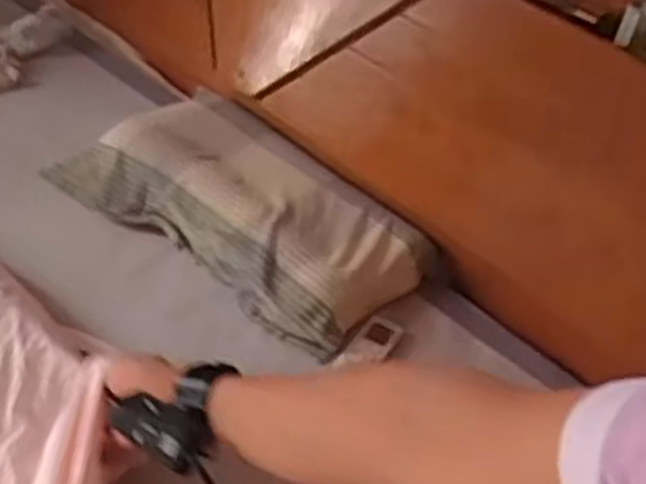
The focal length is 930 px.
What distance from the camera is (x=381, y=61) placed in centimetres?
161.6

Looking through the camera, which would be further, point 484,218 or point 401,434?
point 484,218

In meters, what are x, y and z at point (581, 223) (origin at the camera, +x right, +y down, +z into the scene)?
(0.370, -0.023, 1.399)

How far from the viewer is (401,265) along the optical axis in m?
1.48

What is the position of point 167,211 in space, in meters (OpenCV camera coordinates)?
(-0.264, -0.052, 1.573)

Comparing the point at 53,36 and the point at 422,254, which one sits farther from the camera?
the point at 53,36

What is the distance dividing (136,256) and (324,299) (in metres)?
0.37

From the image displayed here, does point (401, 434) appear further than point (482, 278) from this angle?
No

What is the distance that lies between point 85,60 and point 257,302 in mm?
963

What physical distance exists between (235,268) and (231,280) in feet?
0.07

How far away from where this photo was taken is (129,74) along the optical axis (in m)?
2.10

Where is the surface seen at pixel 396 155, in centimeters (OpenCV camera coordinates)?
(12.1, -14.3, 161.6)

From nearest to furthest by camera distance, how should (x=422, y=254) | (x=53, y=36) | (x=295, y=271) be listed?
(x=295, y=271) → (x=422, y=254) → (x=53, y=36)

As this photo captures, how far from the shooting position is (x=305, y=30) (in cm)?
169.0

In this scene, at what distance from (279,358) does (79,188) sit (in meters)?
0.56

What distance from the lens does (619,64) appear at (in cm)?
145.7

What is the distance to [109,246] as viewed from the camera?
1.57 metres

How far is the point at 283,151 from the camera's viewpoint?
1.73 metres

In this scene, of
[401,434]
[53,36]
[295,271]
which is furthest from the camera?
[53,36]

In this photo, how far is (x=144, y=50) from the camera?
87.18 inches

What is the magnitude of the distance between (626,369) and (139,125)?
898mm

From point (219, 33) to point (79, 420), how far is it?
194.1 cm

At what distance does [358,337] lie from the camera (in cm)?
137.3
